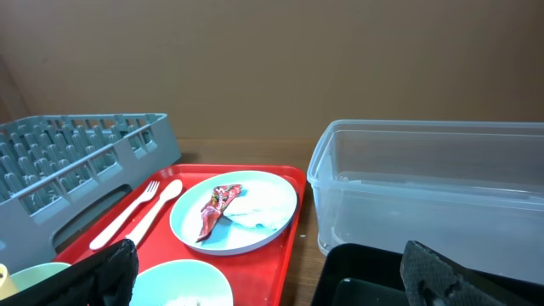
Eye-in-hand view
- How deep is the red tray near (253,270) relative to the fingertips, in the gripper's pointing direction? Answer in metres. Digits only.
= 0.156
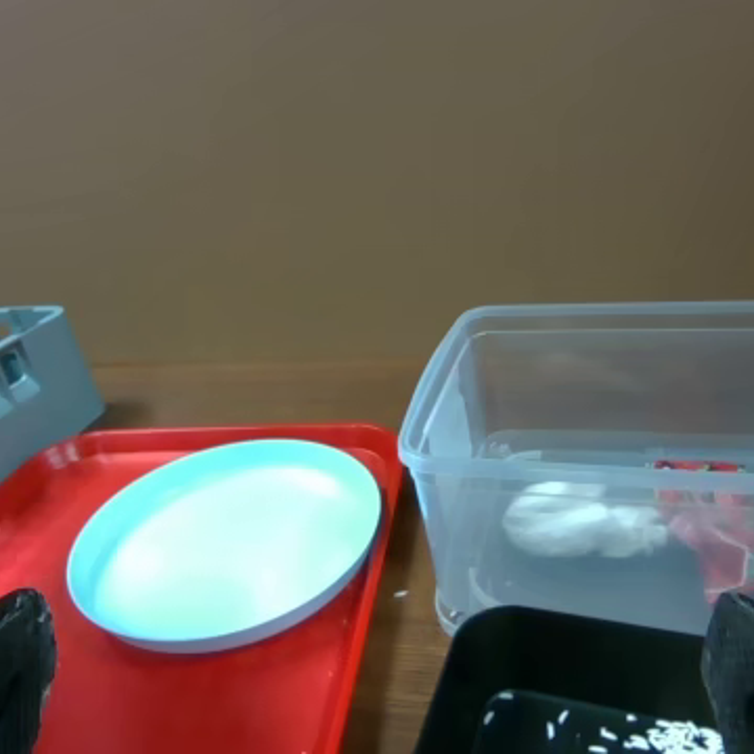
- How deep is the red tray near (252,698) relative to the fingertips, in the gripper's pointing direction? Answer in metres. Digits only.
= 0.147
